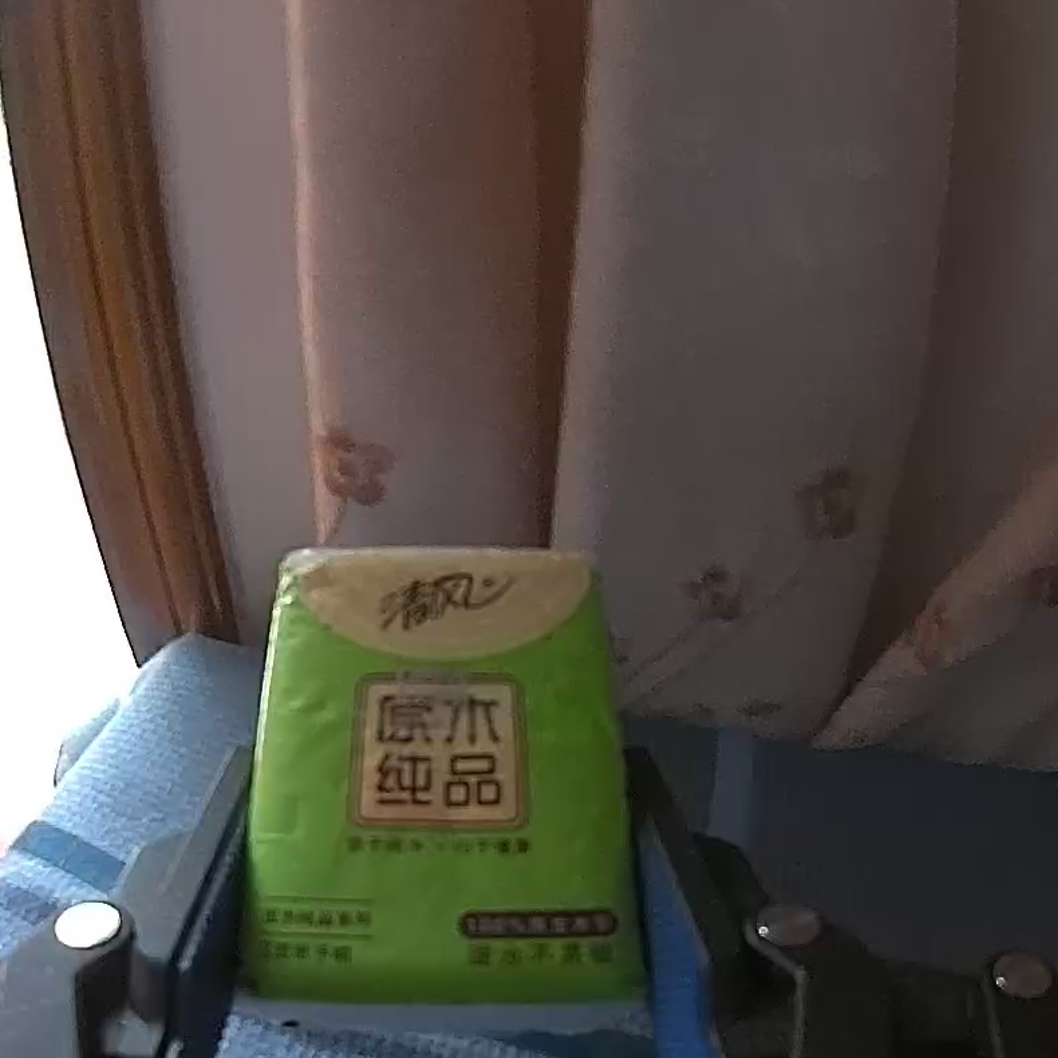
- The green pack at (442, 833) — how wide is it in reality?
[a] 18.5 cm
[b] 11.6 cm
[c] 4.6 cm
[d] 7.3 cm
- [c]
